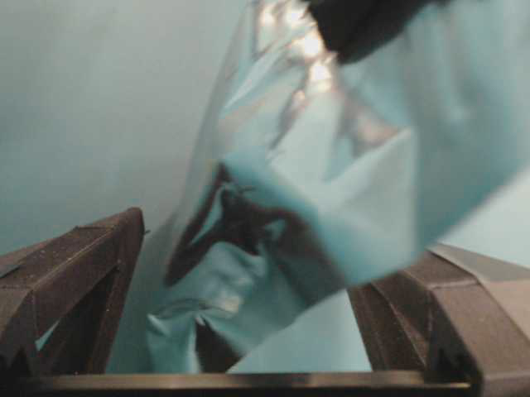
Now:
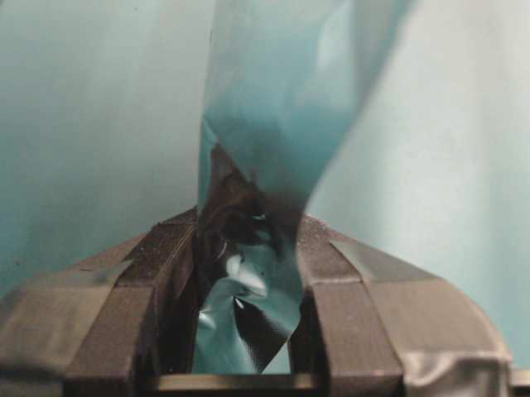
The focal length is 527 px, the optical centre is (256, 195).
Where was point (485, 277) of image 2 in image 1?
hidden
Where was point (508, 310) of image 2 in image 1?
hidden
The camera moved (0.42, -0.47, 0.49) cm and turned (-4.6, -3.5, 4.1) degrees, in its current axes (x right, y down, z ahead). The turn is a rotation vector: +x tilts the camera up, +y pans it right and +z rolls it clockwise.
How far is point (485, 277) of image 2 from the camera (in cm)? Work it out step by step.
In image 1: hidden, so can't triangulate
Depth ≈ 14.6 cm
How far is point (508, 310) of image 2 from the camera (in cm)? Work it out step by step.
In image 1: hidden, so can't triangulate
Depth ≈ 14.2 cm
